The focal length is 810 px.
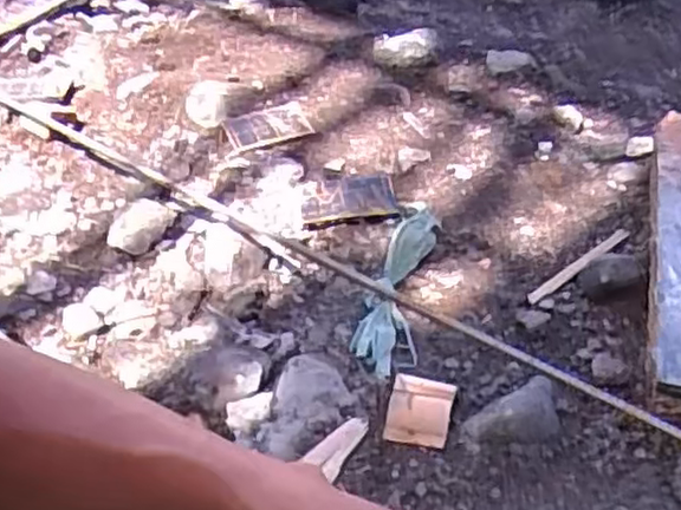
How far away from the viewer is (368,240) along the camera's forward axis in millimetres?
925

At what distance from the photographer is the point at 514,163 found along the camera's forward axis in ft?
3.379

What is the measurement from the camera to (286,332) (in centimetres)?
81.9

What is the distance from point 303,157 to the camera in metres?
1.000

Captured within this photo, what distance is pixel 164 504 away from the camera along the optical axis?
370mm

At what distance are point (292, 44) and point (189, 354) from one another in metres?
0.610

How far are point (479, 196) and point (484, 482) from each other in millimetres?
405

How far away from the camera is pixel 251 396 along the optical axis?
739mm

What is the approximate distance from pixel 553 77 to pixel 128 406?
0.939 metres

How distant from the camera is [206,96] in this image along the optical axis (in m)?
1.084

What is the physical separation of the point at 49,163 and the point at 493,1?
2.536 feet

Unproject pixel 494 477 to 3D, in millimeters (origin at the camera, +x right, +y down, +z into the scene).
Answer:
(128, 185, 676)

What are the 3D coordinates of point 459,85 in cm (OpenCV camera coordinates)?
(16.9, -24.2, 114.1)

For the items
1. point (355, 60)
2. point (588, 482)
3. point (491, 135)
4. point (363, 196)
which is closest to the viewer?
point (588, 482)

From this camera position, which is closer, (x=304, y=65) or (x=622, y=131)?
(x=622, y=131)

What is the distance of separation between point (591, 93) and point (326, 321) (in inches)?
22.66

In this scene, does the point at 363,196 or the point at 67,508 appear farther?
the point at 363,196

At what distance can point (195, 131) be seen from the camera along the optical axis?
1.059 metres

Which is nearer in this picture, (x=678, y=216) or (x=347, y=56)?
(x=678, y=216)

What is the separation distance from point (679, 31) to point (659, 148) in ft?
1.556

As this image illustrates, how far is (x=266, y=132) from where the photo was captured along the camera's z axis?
1.038 meters

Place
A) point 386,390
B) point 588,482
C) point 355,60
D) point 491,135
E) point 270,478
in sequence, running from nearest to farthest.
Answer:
point 270,478 < point 588,482 < point 386,390 < point 491,135 < point 355,60

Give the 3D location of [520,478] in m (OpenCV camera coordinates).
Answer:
(0.149, 0.185, 0.672)
